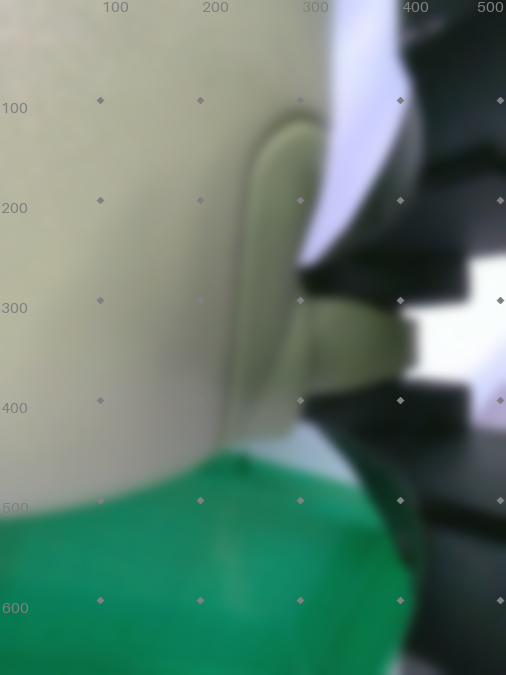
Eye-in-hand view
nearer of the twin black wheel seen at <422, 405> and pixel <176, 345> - pixel <176, 345>
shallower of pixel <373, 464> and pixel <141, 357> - pixel <141, 357>
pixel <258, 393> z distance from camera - 0.081 m
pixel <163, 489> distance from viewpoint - 0.292 m
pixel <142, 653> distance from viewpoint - 0.315 m
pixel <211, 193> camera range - 0.067 m
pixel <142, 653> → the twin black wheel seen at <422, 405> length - 0.347 m
